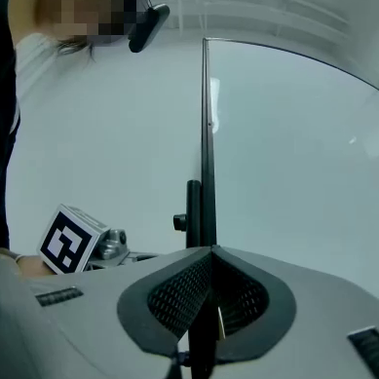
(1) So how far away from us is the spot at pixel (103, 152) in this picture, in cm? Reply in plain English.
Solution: The spot at pixel (103, 152) has a depth from the camera of 72.6cm.
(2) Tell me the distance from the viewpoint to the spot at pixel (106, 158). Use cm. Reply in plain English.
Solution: Seen from the camera, the spot at pixel (106, 158) lies at a depth of 71.4cm.
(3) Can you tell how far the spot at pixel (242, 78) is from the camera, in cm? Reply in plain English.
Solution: The distance between the lens and the spot at pixel (242, 78) is 27.3cm.
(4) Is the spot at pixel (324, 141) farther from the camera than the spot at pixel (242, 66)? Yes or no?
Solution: No
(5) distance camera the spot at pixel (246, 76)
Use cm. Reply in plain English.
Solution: Looking through the camera, the spot at pixel (246, 76) is about 27.5cm away.
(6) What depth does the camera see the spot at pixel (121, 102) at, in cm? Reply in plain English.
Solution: In camera coordinates, the spot at pixel (121, 102) has a depth of 81.9cm.
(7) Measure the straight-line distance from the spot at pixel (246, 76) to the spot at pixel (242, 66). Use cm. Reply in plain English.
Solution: The segment joining the spot at pixel (246, 76) and the spot at pixel (242, 66) has a length of 5.3cm.
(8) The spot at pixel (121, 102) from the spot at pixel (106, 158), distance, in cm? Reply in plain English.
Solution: The distance separating the spot at pixel (121, 102) and the spot at pixel (106, 158) is roughly 39.7cm.
